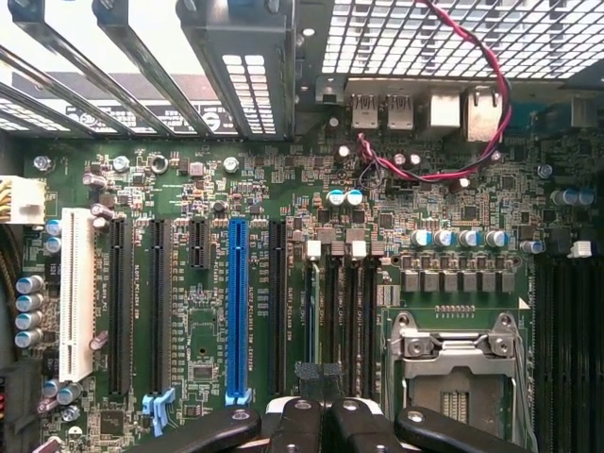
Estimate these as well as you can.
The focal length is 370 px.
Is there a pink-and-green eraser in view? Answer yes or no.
no
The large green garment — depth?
I'd need a view that shows the large green garment, and this one doesn't.
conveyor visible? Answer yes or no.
no
